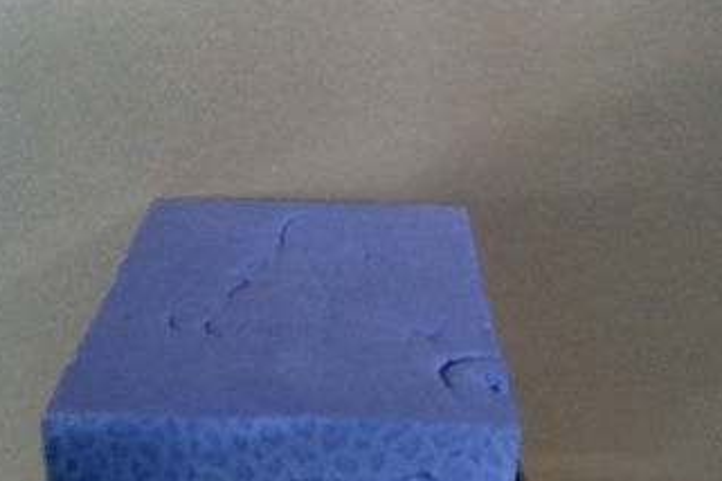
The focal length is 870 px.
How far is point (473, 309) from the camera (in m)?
0.131
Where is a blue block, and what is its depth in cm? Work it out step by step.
Location: (282, 421)
Edge pixels: (46, 448), (518, 448)
Apparent span = 518 - 46 = 472 px
Actual span ≈ 5.9 cm
Depth = focal length × actual span / apparent span = 870 × 5.9 / 472 = 10.9 cm
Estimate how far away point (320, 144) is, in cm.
15.9
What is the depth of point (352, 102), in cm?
15.6
